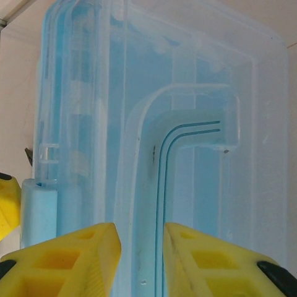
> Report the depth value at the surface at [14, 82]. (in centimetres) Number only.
56.4
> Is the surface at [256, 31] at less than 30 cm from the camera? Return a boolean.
True
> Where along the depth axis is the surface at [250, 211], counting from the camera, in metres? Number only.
0.208
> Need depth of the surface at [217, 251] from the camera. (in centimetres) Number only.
7.2
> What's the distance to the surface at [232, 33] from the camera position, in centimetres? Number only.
21.2
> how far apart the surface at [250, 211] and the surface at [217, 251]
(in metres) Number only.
0.152
